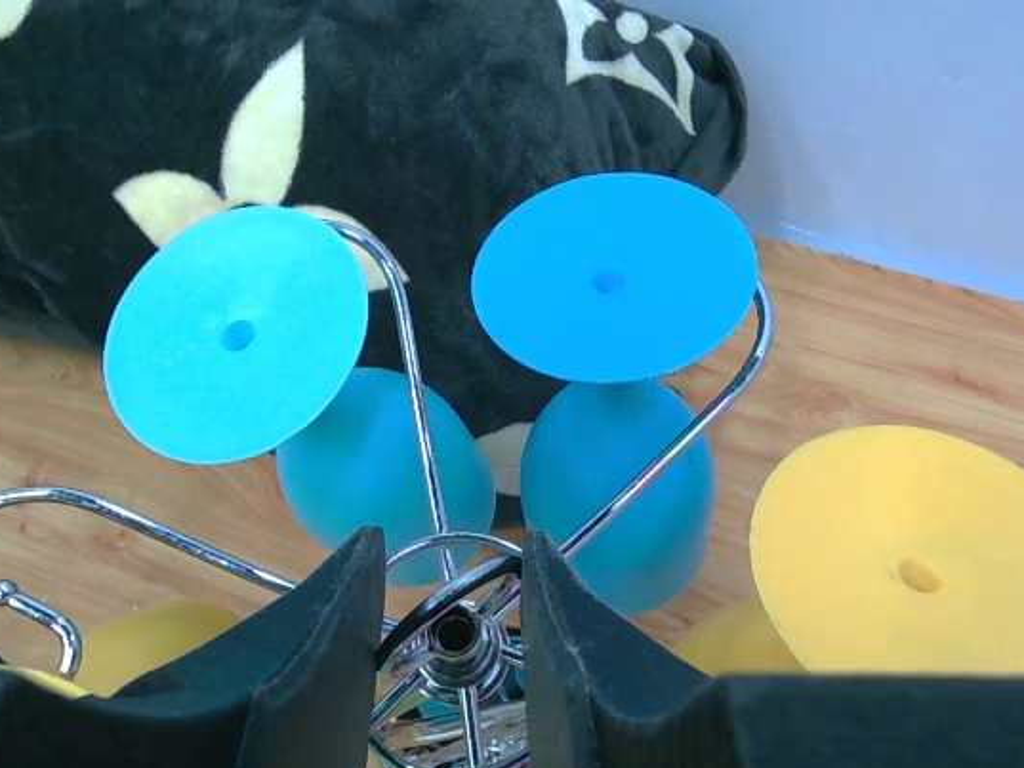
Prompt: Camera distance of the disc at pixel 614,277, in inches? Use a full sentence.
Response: From where the picture was taken, the disc at pixel 614,277 is about 7.9 inches away.

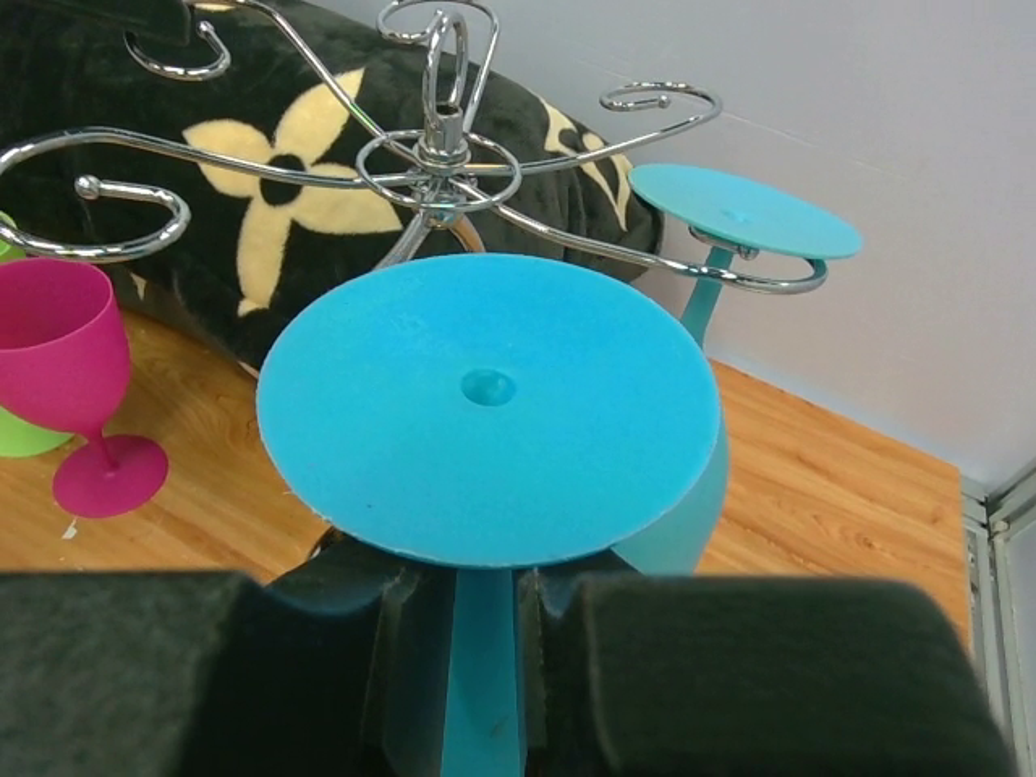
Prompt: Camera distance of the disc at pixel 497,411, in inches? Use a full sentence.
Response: From where the picture was taken, the disc at pixel 497,411 is about 3.9 inches away.

